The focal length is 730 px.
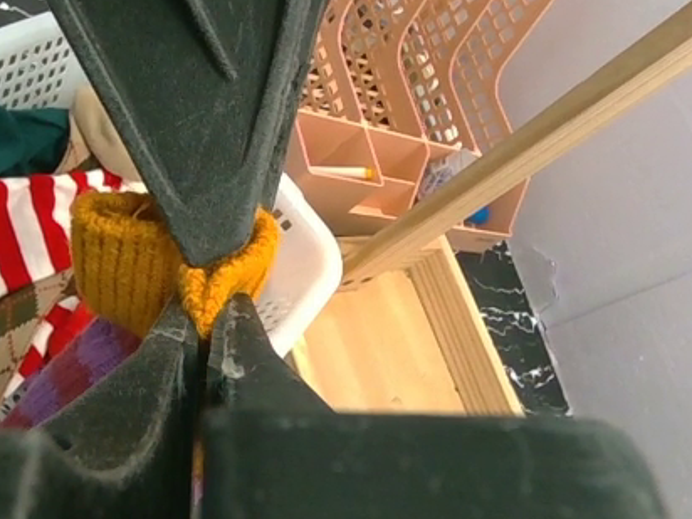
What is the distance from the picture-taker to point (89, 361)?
0.494 feet

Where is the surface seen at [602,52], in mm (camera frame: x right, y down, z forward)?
(278, -228, 830)

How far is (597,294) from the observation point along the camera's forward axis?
0.822 metres

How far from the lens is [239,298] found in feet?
0.445

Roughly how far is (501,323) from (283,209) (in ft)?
1.230

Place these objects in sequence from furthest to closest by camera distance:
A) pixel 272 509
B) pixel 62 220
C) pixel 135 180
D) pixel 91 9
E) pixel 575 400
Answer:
pixel 575 400, pixel 135 180, pixel 62 220, pixel 91 9, pixel 272 509

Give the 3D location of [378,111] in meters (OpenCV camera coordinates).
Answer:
(0.032, -0.156, 0.770)

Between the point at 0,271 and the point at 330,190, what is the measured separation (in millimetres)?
287

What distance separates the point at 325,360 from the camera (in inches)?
23.94

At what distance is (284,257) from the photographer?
52.8 centimetres

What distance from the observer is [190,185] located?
0.135 meters

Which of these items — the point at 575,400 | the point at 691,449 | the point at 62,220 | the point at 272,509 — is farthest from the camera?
the point at 575,400

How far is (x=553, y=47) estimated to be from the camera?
87.1 cm

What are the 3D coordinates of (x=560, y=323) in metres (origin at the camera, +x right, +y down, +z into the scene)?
(0.233, 0.069, 0.850)

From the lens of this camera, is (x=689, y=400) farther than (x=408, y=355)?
Yes

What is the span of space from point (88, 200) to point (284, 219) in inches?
15.15

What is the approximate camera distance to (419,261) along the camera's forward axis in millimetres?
724

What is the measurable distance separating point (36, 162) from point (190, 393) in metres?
0.390

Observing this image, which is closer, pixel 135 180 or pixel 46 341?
pixel 46 341

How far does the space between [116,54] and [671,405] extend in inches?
29.31

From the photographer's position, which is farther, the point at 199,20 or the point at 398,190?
the point at 398,190

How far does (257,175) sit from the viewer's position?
0.452ft

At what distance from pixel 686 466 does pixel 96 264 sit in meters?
0.738
